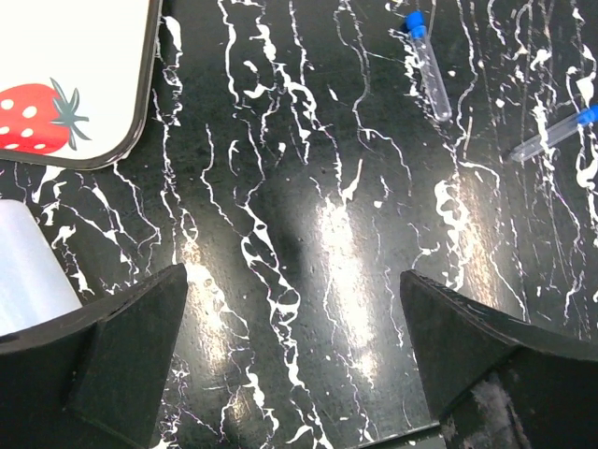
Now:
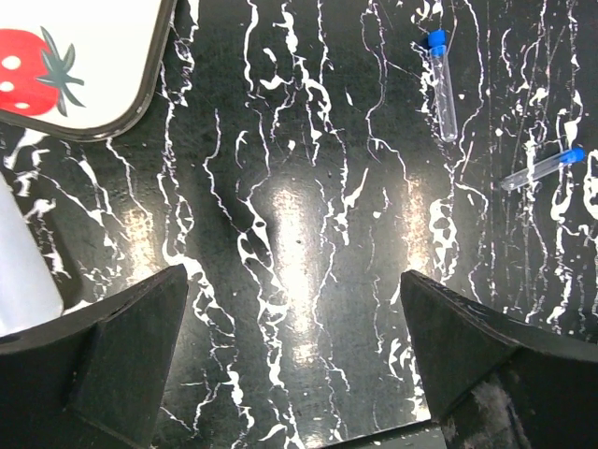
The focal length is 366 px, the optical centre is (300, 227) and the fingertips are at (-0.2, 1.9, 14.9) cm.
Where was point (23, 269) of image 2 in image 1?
[46, 285]
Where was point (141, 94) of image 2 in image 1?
[136, 121]
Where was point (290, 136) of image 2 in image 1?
[279, 139]
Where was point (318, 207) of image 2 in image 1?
[315, 203]
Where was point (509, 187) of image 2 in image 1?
[521, 158]
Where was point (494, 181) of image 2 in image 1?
[503, 153]
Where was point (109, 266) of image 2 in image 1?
[127, 280]
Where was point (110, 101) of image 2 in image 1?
[110, 129]
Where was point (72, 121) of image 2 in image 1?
[80, 153]
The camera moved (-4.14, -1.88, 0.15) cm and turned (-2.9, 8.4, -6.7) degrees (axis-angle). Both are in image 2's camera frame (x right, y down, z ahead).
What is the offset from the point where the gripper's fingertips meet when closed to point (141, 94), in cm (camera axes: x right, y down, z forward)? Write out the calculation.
Same point in image 1: (136, 121)
Lens distortion: small
With the camera's turn undone = (136, 121) rotated by (2.9, -8.4, 6.7) degrees = (79, 67)
Shift in x = 79 − 141 = -62 px
Pixels from centre = 79 − 300 = -221 px
Depth = (focal length × move right − pixels from centre × move ahead) ÷ shift = (366 × (-4.14) − (-221) × 0.15) ÷ (-62) = (-1515.24 − (-33.15)) ÷ (-62) = -1482.09 ÷ (-62) = 23.9 cm
Right of the camera = (x − centre x) × depth ÷ focal length = (141 − 300) × 23.9 ÷ 366 = -10.4 cm
Down from the camera = (y − centre y) × depth ÷ focal length = (94 − 227) × 23.9 ÷ 366 = -8.7 cm
From the fingertips = (right, down, depth) − fingertips = (-10.4, -8.7, 23.9) − (-0.2, 1.9, 14.9) = (-10.2, -10.6, 9.0) cm
Between the fingers? no
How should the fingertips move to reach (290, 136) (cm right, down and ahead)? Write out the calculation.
Same point in image 1: (279, 139)
Lens distortion: small
With the camera's turn undone = (279, 139) rotated by (2.9, -8.4, 6.7) degrees = (236, 112)
Shift in x = 236 − 290 = -54 px
Pixels from centre = 236 − 300 = -64 px
Depth = (focal length × move right − pixels from centre × move ahead) ÷ shift = (366 × (-4.14) − (-64) × 0.15) ÷ (-54) = (-1515.24 − (-9.6)) ÷ (-54) = -1505.64 ÷ (-54) = 27.9 cm
Right of the camera = (x − centre x) × depth ÷ focal length = (290 − 300) × 27.9 ÷ 366 = -0.8 cm
Down from the camera = (y − centre y) × depth ÷ focal length = (136 − 227) × 27.9 ÷ 366 = -6.9 cm
From the fingertips = (right, down, depth) − fingertips = (-0.8, -6.9, 27.9) − (-0.2, 1.9, 14.9) = (-0.6, -8.8, 13.0) cm
Between the fingers? no
